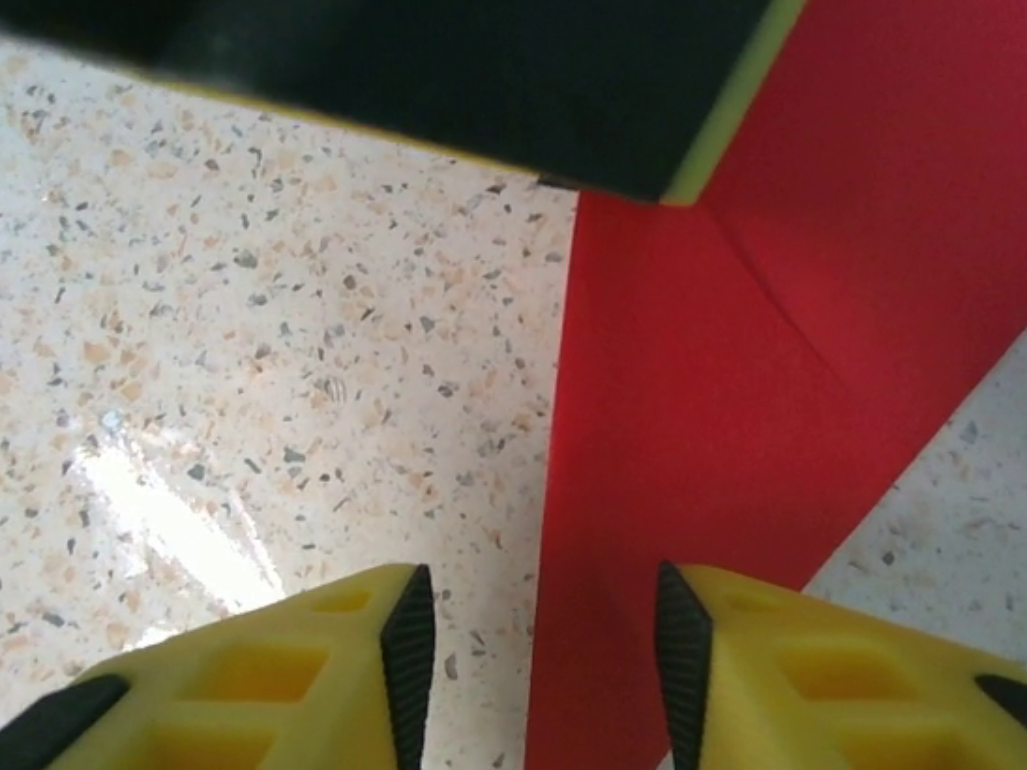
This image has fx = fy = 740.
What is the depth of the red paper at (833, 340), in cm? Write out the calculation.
Actual span ≈ 5.8 cm
Edge pixels: (680, 210), (936, 427)
Span in pixels = sqrt((936 - 680)^2 + (427 - 210)^2) = 336 px
Distance from the camera = focal length * actual span / span in pixels = 740 * 5.8 / 336 = 12.8 cm
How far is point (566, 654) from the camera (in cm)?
12.3
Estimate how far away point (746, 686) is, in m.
0.06
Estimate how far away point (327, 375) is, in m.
0.13
